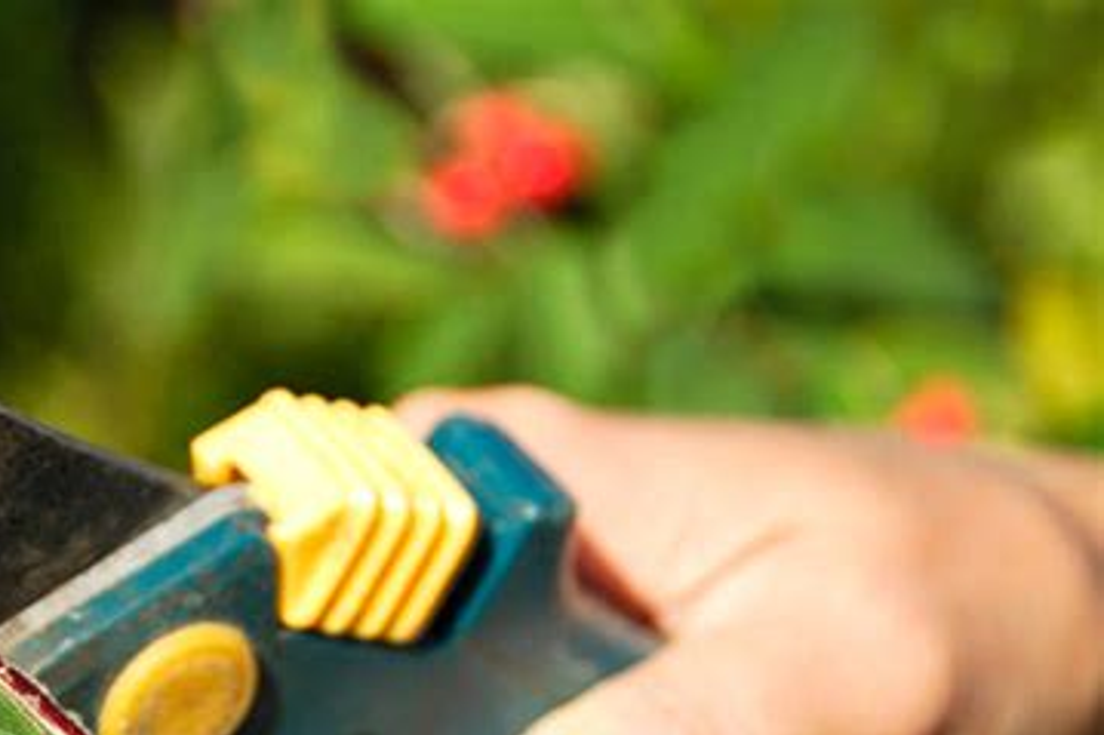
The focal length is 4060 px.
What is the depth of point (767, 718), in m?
0.601
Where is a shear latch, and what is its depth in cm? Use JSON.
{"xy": [345, 512], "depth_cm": 50.7}
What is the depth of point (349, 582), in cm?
51.7
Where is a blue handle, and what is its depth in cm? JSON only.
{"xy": [465, 724], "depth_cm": 56.2}
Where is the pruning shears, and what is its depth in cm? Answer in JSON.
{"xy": [266, 638], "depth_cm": 51.7}
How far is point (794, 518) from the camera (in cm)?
66.8
